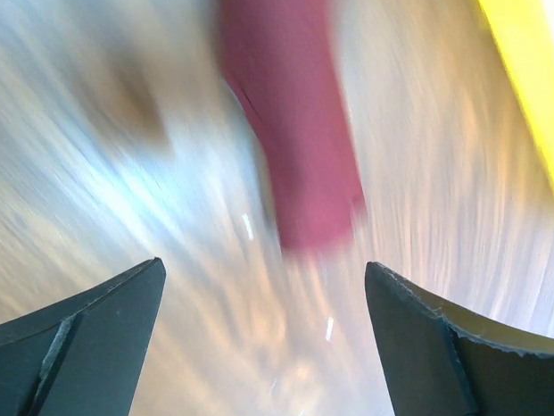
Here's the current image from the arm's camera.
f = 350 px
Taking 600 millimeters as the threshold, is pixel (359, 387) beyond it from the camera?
nope
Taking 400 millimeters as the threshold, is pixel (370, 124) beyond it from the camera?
nope
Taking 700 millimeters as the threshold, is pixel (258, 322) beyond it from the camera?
nope
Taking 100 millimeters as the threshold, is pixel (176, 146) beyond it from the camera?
yep
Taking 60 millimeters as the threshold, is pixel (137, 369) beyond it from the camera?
yep
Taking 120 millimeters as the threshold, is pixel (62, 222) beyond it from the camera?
yep
